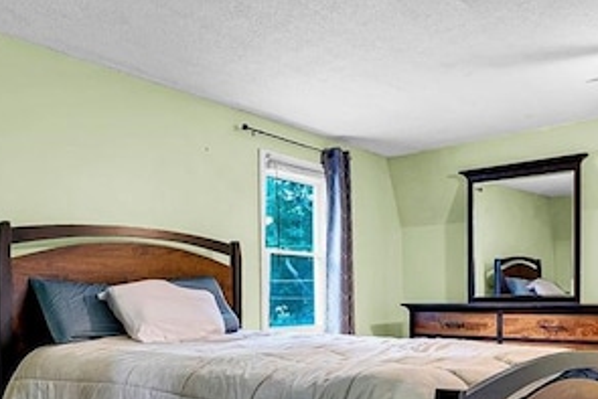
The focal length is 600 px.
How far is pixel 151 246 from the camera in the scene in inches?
136

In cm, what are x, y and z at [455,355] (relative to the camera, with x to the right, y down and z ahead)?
(54, 55, 213)

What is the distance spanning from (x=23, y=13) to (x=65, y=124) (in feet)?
2.04

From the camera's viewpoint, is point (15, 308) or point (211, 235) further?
point (211, 235)

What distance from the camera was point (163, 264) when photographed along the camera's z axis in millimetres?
3491

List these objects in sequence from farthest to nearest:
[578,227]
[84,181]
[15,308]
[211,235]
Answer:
[578,227] > [211,235] > [84,181] > [15,308]

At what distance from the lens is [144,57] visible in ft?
11.0

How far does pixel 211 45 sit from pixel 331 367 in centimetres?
206

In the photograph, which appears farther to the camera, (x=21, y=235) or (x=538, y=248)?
(x=538, y=248)

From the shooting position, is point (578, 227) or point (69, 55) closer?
point (69, 55)

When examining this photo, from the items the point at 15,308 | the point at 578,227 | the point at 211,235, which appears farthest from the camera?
the point at 578,227

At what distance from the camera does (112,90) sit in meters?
3.51

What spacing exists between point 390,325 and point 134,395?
4031mm

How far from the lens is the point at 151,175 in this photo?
3.68 metres

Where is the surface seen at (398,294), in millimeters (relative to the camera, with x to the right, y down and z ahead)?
(930, 932, 5835)

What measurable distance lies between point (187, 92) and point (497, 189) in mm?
2822

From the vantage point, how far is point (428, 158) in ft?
18.9

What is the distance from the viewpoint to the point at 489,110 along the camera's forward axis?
4.62 metres

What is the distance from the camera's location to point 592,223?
16.4 ft

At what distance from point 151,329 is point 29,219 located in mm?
875

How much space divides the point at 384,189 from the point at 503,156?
1.07 metres

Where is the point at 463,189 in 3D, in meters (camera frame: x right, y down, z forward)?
(1.41, -0.06, 5.57)

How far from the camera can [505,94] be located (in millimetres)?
4262
